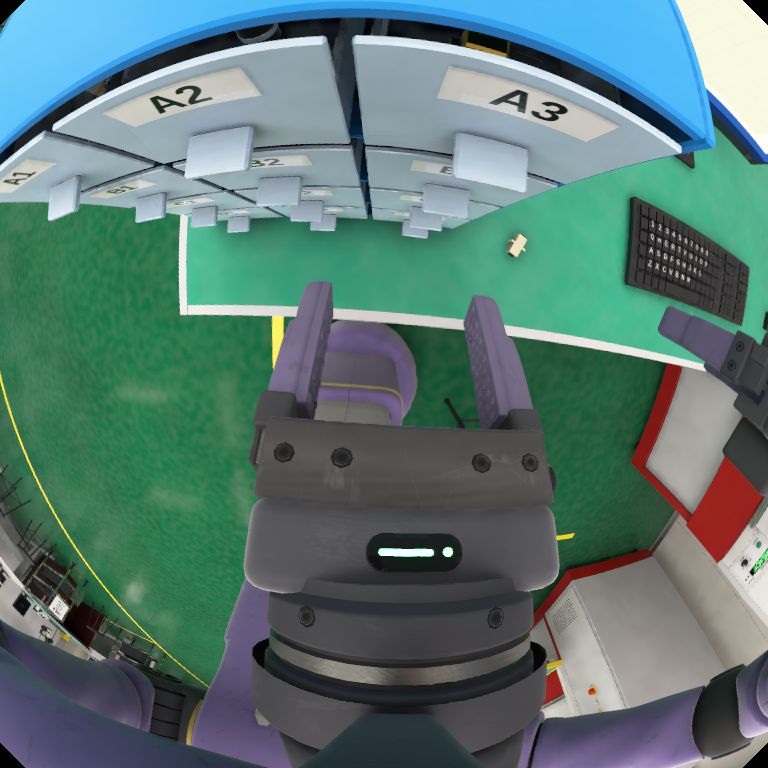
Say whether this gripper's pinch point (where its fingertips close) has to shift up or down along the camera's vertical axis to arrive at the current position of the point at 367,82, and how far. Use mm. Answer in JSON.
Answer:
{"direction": "up", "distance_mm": 48}

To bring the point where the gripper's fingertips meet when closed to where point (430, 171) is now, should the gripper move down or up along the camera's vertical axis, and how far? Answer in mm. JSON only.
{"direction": "up", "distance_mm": 76}

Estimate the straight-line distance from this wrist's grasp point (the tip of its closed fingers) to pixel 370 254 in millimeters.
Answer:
261

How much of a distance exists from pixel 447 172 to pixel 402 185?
0.047 m

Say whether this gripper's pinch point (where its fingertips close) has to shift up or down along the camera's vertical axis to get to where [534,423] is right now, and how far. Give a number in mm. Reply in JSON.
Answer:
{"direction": "down", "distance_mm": 45}

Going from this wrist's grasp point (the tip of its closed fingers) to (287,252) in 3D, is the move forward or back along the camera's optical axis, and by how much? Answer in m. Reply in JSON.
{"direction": "forward", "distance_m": 0.226}

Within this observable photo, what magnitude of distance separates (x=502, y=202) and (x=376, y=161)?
95mm

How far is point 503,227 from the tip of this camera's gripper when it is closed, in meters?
0.306

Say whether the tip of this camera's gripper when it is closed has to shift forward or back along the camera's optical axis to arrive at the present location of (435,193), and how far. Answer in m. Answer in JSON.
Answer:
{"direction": "forward", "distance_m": 0.036}

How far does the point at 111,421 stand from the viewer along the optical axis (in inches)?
52.04

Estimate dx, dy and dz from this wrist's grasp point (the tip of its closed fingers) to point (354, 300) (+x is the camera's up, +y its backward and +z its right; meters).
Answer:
(0.068, -0.251, -0.043)

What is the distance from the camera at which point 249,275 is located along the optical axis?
0.360 m

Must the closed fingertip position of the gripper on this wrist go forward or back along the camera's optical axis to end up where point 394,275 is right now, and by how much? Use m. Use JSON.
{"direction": "forward", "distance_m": 0.240}

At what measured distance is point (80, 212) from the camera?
894 millimetres

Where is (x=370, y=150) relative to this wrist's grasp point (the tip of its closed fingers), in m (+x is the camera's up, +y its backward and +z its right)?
(0.071, 0.011, -0.013)

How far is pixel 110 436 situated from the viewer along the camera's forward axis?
1.359 metres

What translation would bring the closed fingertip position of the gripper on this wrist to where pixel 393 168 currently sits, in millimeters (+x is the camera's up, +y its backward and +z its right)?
(79, -13, -2)

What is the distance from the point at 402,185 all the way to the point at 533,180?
8.5 cm

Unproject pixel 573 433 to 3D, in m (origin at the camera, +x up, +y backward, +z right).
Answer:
(-0.249, -1.385, 0.953)

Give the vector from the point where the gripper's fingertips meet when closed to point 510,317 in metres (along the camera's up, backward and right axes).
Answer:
(0.054, -0.261, 0.159)
